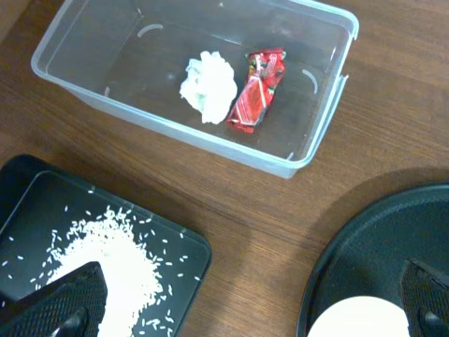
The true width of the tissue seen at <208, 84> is 6.9 centimetres.
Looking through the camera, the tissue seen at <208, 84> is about 37.3 centimetres away.
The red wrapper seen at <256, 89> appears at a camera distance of 37.2 centimetres.
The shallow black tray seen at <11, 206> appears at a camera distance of 37.2 centimetres.
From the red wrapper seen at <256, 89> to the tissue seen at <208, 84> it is 6.0 centimetres.
